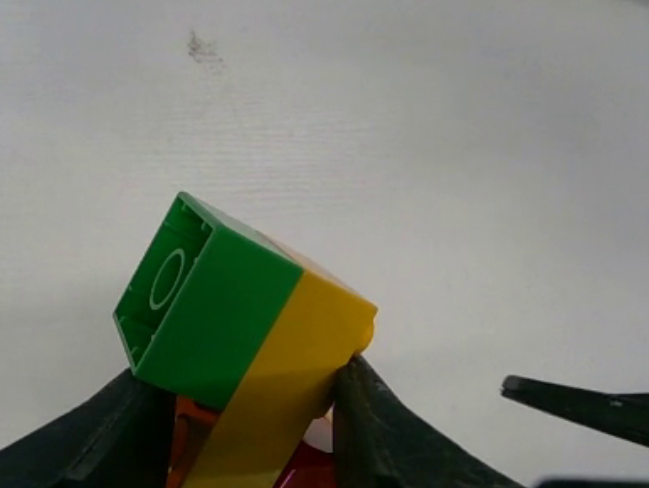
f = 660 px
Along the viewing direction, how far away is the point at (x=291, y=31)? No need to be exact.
0.36 meters
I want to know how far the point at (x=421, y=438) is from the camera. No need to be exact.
0.09 meters
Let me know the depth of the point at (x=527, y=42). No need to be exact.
0.44 meters
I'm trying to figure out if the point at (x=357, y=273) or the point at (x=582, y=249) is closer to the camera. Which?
the point at (x=357, y=273)
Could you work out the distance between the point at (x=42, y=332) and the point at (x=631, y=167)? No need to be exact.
0.42 meters
